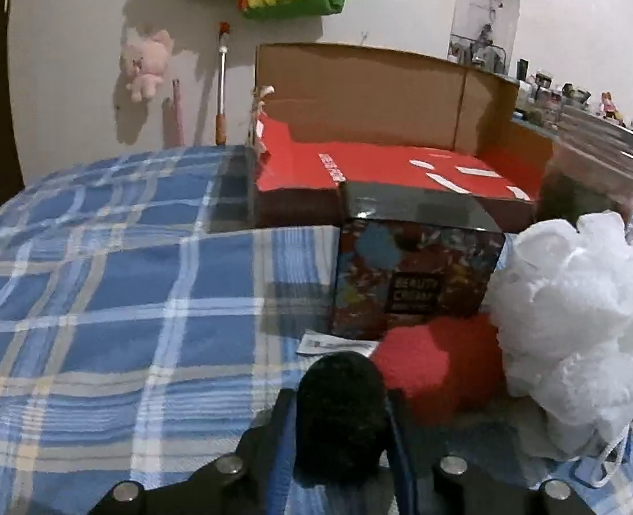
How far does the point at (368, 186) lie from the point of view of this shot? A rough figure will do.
Roughly 0.15 metres from the viewpoint.

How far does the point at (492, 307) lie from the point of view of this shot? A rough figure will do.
Roughly 0.12 metres from the viewpoint.

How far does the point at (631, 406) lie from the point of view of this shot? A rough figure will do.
Roughly 0.08 metres from the viewpoint.

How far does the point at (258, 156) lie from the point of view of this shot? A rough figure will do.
Roughly 0.21 metres from the viewpoint.

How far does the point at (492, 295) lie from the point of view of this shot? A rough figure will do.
Roughly 0.12 metres from the viewpoint.

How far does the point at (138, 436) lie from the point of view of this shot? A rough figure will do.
Roughly 0.11 metres from the viewpoint.

